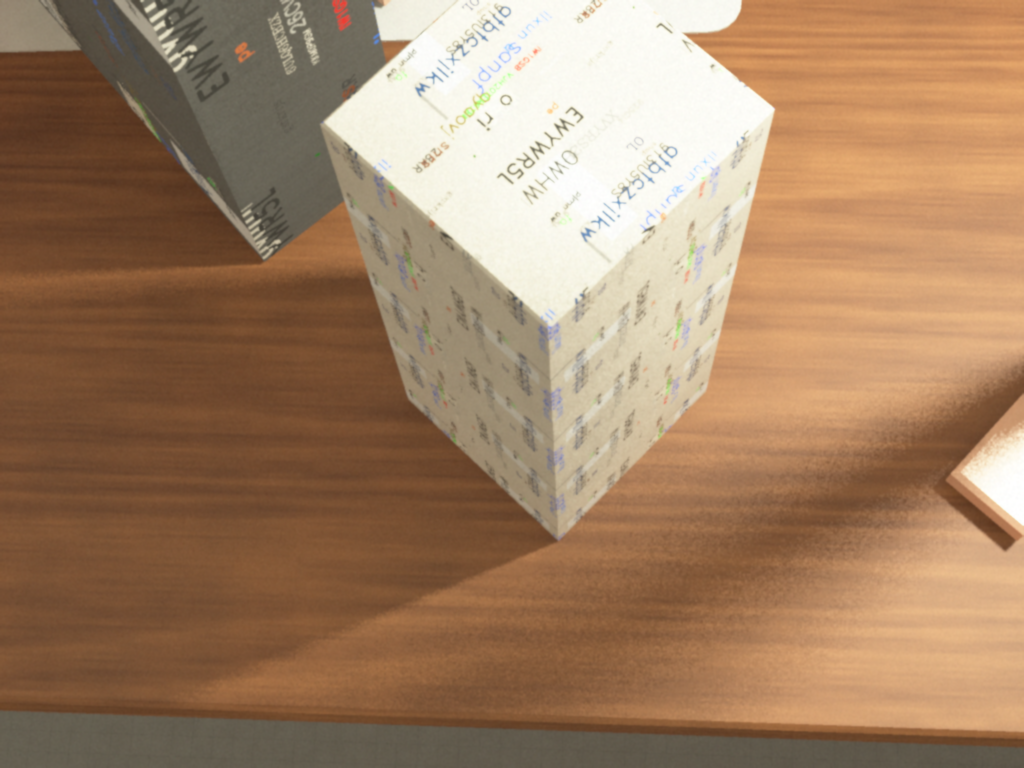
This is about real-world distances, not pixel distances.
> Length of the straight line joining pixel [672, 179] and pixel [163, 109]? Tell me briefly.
My estimate is 8.9 in.
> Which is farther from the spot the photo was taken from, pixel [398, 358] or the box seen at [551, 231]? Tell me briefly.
Pixel [398, 358] is the more distant one.
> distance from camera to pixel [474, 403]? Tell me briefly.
18.7 in or so.
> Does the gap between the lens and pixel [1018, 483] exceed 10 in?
Yes.
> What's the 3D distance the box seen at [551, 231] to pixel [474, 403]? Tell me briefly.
Approximately 5.0 in.
